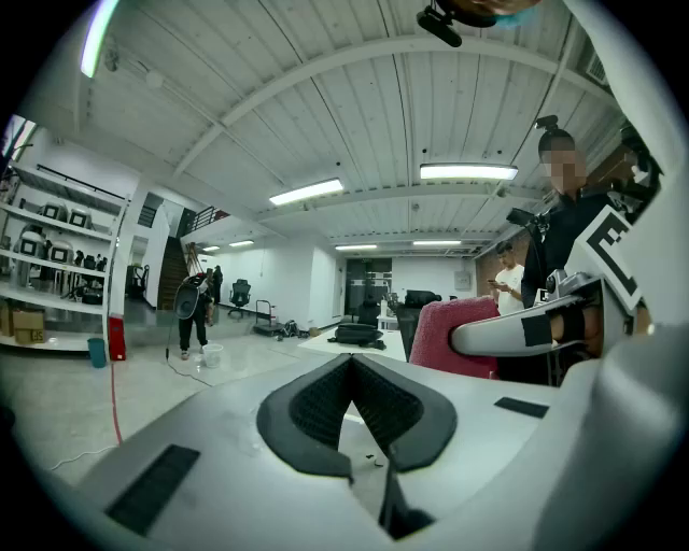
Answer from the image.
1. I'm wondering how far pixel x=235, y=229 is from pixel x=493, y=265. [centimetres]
Around 752.6 cm
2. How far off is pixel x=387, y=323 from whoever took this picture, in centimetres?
Around 356.6 cm
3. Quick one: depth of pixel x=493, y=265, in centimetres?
Around 369.5 cm
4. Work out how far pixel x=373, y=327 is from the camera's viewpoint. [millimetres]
Around 999 mm
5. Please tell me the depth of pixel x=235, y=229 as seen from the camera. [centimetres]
Around 418.2 cm
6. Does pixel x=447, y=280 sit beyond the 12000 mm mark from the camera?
No
